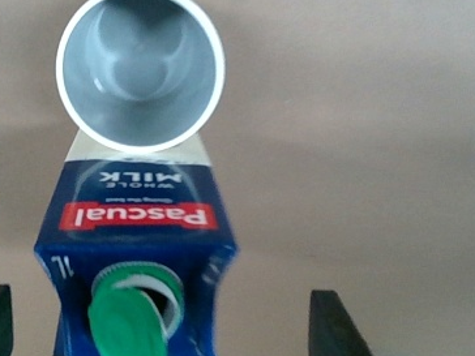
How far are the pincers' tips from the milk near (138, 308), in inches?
About 0.5 inches.

